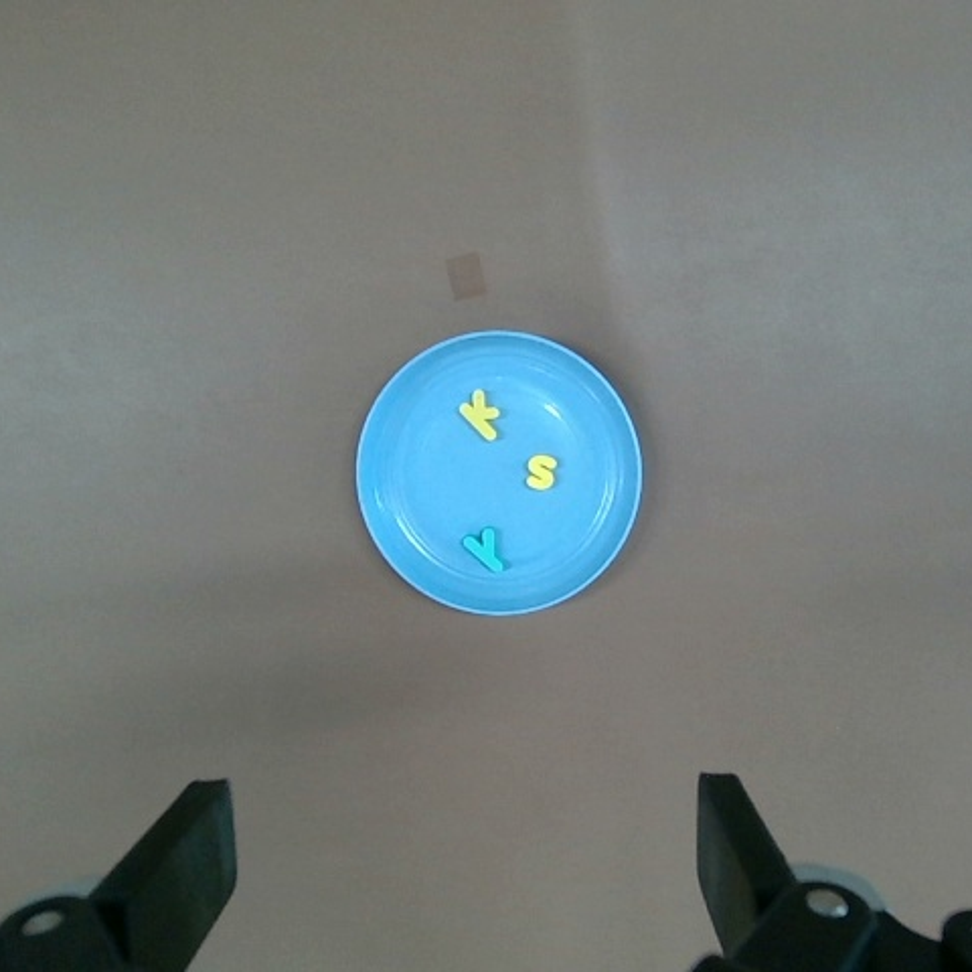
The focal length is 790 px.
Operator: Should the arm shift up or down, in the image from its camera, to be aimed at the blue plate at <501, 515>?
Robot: Up.
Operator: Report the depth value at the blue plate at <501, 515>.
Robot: Its depth is about 22.2 inches.
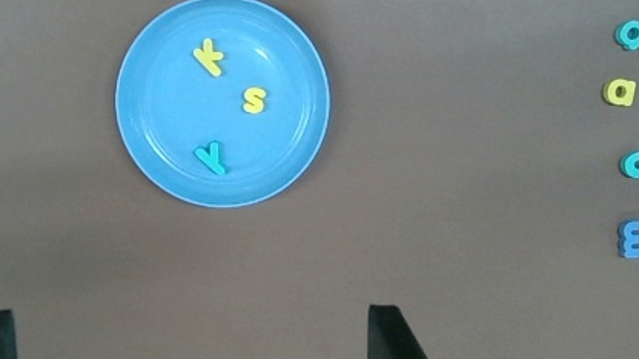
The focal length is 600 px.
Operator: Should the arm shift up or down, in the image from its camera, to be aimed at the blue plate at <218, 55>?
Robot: Up.
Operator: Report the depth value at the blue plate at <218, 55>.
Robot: Its depth is about 22.1 inches.
